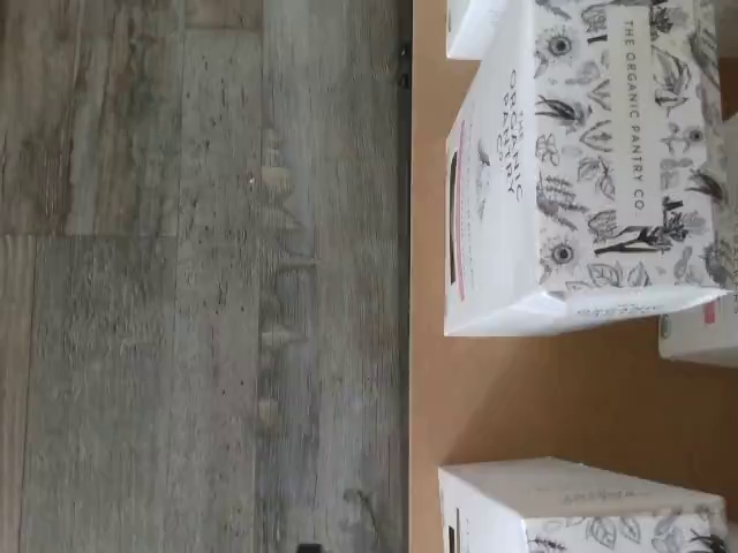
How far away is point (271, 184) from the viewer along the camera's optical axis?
472mm

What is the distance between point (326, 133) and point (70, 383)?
234 mm

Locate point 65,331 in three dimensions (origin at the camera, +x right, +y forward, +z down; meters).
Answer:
(-0.203, 0.452, 0.027)

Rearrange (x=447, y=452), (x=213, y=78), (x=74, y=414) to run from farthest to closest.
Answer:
(x=213, y=78) > (x=74, y=414) > (x=447, y=452)

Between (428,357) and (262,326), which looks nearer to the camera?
(428,357)

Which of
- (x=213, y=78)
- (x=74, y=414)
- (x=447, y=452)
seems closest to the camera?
(x=447, y=452)

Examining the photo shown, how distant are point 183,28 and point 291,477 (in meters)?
0.312

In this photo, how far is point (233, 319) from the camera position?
1.508 ft

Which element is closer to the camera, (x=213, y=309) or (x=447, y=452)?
(x=447, y=452)

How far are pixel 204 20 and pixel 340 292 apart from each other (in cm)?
21.0

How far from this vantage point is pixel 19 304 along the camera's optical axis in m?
0.452

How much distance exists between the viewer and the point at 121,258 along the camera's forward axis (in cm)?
46.0

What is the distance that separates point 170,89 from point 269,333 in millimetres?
180

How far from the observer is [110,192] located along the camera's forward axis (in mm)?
465

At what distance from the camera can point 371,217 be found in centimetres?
47.3

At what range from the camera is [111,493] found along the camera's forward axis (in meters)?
0.441

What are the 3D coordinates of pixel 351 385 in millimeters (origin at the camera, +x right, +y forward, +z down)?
(-19, 459, 64)

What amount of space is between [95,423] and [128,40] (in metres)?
0.257

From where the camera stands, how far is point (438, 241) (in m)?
0.392

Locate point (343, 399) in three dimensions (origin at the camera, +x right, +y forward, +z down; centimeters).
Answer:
(-2.4, 45.8, 7.3)

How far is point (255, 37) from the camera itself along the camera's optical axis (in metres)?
0.483

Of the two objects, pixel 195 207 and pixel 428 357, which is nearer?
pixel 428 357

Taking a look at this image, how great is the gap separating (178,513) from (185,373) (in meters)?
0.087
